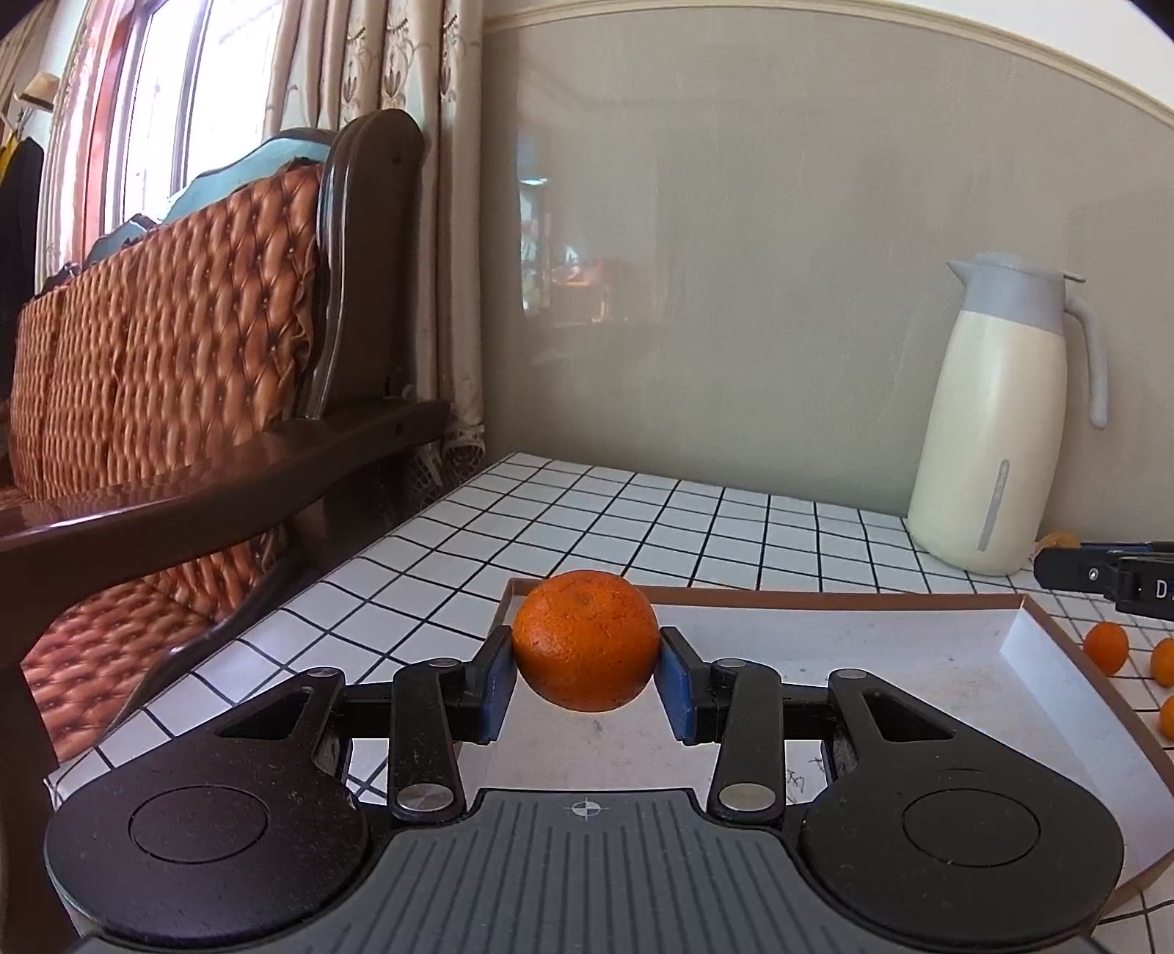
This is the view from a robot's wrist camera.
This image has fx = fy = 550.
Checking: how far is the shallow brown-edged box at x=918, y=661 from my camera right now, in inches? 11.2
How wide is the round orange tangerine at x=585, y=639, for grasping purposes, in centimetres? 3.7
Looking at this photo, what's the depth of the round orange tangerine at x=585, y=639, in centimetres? 12.8
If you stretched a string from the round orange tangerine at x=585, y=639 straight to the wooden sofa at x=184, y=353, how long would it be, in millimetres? 688
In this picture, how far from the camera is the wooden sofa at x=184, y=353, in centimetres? 53.6
